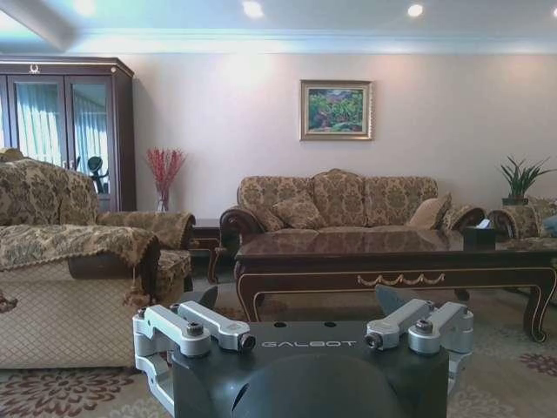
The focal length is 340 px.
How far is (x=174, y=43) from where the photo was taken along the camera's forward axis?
362.9cm

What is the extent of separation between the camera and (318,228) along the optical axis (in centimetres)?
326.2

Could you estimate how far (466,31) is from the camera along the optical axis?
3.663 m

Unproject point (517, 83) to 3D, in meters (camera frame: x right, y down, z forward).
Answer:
(2.658, -1.461, 3.784)

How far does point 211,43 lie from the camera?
364.4cm

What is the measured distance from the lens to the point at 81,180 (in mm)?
2152

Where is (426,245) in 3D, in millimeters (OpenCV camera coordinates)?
(819, 174, 1907)

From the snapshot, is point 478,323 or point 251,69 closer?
point 478,323

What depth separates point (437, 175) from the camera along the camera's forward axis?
150.19 inches

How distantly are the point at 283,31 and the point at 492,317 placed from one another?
10.664ft

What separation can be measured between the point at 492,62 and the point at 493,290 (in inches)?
104.80

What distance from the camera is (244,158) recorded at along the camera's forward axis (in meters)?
3.738

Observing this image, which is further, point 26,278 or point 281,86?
point 281,86

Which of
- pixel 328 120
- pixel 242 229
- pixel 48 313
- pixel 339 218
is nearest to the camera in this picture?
pixel 48 313

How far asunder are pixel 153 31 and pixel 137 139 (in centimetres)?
114.3

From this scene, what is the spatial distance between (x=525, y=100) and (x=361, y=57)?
1.911 meters

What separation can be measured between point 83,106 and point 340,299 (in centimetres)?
296.3

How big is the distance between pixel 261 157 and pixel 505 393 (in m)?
2.944

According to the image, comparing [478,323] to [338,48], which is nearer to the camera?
[478,323]

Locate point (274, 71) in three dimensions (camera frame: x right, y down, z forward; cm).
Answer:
(-5.2, -153.6, 369.0)

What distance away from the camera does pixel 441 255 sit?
5.635ft

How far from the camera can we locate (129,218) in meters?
2.313

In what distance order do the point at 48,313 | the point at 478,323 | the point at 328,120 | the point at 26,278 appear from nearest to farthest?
1. the point at 26,278
2. the point at 48,313
3. the point at 478,323
4. the point at 328,120
